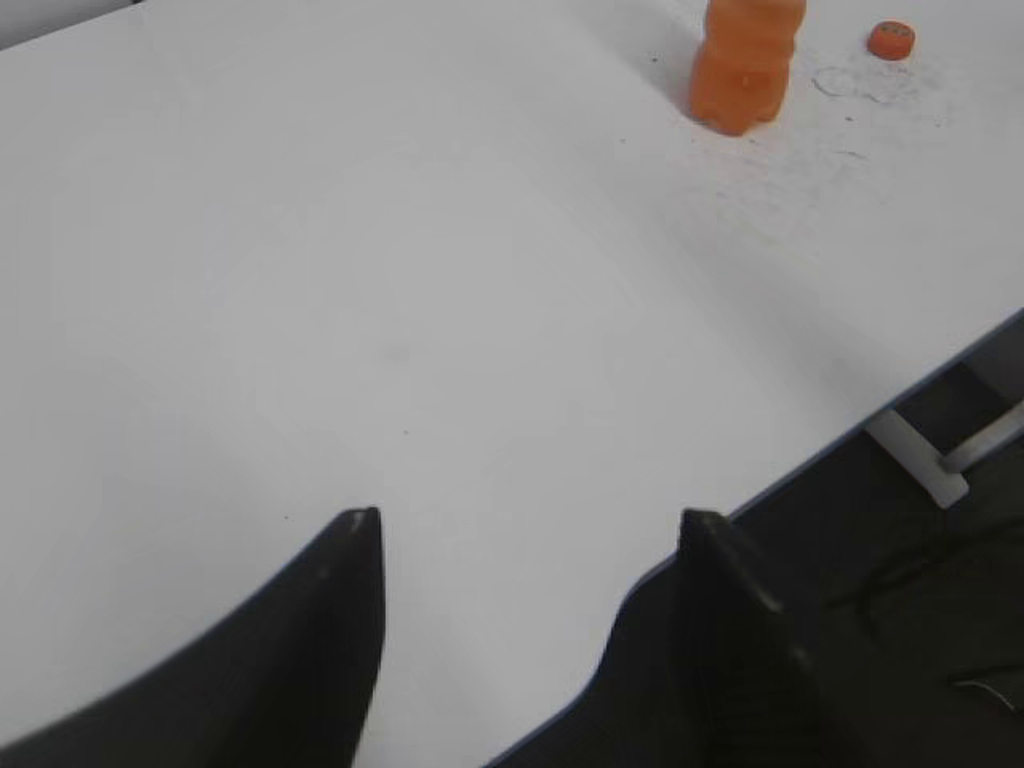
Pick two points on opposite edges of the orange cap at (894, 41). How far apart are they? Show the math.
Real size ≈ 2.7 cm
Edge pixels: (872, 30), (911, 50)
Apparent size = sqrt((911 - 872)^2 + (50 - 30)^2) = 44 px
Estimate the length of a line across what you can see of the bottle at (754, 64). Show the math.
Real size ≈ 5.1 cm
Edge pixels: (700, 51), (787, 72)
Apparent size = sqrt((787 - 700)^2 + (72 - 51)^2) = 89 px
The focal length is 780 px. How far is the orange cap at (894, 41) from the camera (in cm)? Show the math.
Distance = focal length * real size / apparent size = 780 * 2.7 / 44 = 47.9 cm
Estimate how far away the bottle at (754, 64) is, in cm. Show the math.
Distance = focal length * real size / apparent size = 780 * 5.1 / 89 = 44.7 cm
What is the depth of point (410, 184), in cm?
45.8
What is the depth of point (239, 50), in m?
0.539
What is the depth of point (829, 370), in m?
0.377
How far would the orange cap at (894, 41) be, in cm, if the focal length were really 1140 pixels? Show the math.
Distance = focal length * real size / apparent size = 1140 * 2.7 / 44 = 70.0 cm
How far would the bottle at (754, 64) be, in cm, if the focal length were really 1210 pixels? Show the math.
Distance = focal length * real size / apparent size = 1210 * 5.1 / 89 = 69.3 cm
